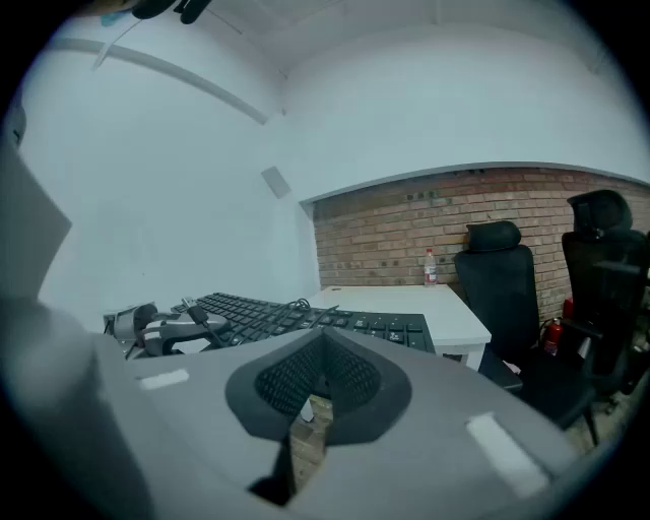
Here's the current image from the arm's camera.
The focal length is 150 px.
Prompt: Find which of the spot at pixel (206, 210) and the spot at pixel (318, 170) lies farther from the camera.
Response: The spot at pixel (318, 170), by depth.

Prompt: For my depth test, please say which of the spot at pixel (463, 310) and the spot at pixel (338, 133) is the farther object.
Response: Farther: the spot at pixel (338, 133)

Prompt: How far is the spot at pixel (361, 212) from where the picture was taken?
Response: The depth is 1.159 meters.

Prompt: How far do you reckon the spot at pixel (411, 225) is from the spot at pixel (463, 310)?
Response: Looks like 0.667 meters.

